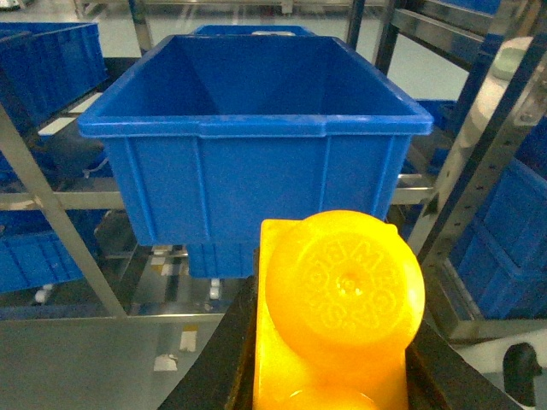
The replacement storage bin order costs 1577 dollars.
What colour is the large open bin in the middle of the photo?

Blue

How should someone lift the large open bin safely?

Grip the rim on opposite sides and keep it level

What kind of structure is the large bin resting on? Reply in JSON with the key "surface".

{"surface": "metal frame"}

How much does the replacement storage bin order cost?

1577 dollars

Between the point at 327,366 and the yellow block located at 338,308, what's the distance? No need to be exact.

11 millimeters

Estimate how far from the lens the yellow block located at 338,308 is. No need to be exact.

63 millimeters

